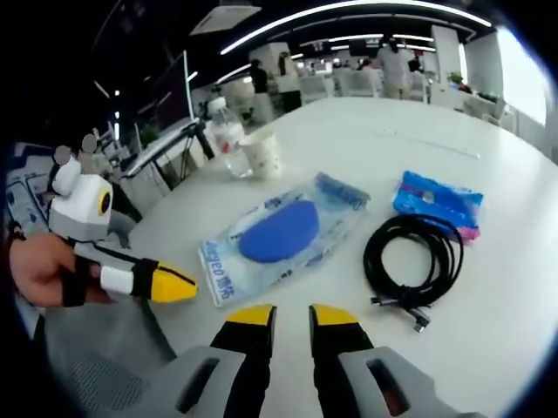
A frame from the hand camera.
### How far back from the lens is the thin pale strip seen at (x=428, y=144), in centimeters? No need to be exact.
31

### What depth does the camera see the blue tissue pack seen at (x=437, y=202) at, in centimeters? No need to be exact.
18

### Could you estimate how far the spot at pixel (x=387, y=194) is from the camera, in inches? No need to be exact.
9

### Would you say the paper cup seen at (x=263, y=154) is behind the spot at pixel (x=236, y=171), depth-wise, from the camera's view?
no

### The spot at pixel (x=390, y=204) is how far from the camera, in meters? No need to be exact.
0.22

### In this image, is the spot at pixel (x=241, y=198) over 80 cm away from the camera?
no

